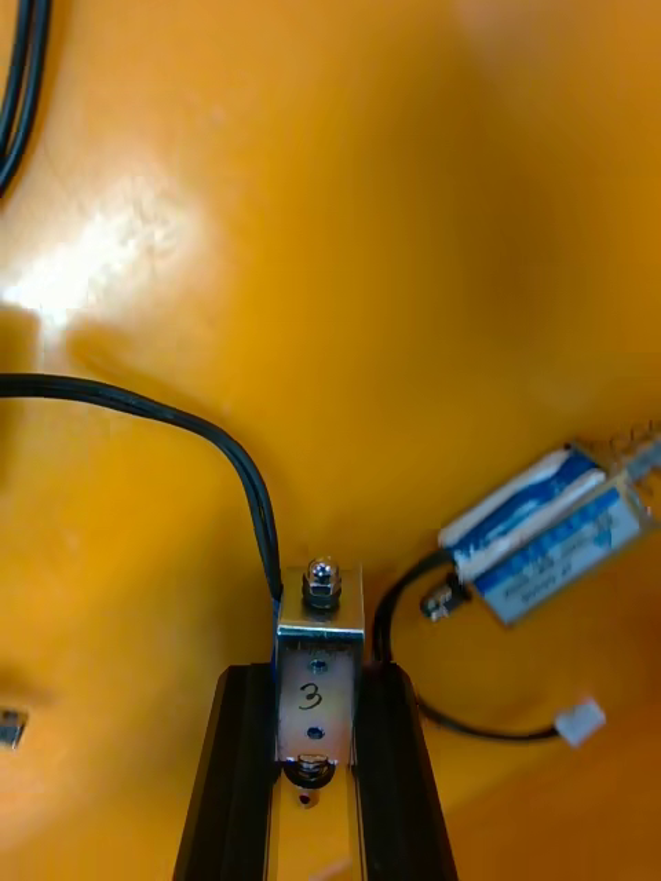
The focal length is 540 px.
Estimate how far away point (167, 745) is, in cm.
10.9
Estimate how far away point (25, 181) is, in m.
0.07
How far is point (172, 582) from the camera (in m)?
0.10
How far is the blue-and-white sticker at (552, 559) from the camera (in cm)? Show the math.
Physical size ≈ 2.6 cm
Endpoints: (489, 604), (628, 507)
Size in the image = √((628 - 489)² + (604 - 507)²) = 169 px
Distance from the camera = focal length · physical size / size in the image = 540 · 2.6 / 169 = 8.3 cm
